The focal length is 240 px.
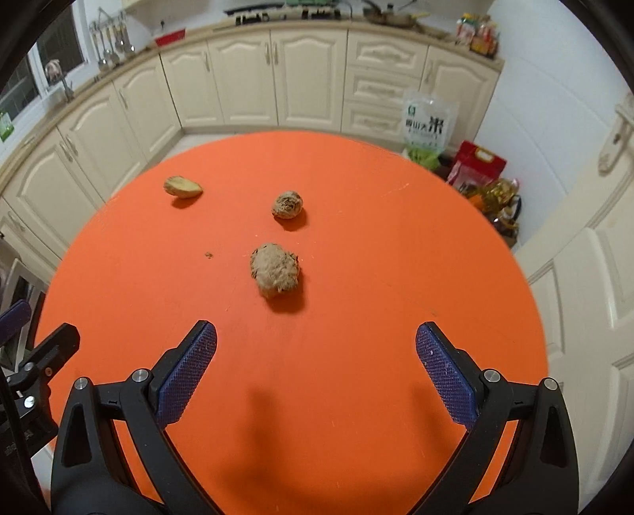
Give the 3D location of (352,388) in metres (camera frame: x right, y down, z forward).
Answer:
(0.023, 0.081, 0.133)

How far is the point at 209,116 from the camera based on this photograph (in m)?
1.342

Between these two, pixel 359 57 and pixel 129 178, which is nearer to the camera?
pixel 359 57

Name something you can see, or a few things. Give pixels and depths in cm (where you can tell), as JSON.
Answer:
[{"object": "small brown crumb", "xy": [208, 254], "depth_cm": 18.5}, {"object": "table", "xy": [356, 237], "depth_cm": 19.3}, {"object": "white door", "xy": [586, 258]}]

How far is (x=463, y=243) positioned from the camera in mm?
193

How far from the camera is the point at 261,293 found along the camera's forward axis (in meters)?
0.168

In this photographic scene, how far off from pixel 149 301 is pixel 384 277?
0.185 meters

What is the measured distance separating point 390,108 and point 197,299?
52.82 inches

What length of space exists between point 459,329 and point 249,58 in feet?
4.869

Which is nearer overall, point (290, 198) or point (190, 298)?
point (190, 298)

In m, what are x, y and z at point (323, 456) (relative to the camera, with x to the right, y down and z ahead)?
(0.005, 0.120, 0.109)

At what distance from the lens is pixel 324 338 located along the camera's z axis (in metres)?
0.151

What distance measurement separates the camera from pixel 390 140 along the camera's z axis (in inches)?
49.84

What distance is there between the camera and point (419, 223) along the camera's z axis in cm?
20.3

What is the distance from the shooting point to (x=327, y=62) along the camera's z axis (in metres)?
0.958

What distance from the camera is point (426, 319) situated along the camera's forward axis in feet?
0.516

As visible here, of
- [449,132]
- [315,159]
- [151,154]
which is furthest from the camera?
[151,154]

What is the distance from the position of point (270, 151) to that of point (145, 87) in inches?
62.36
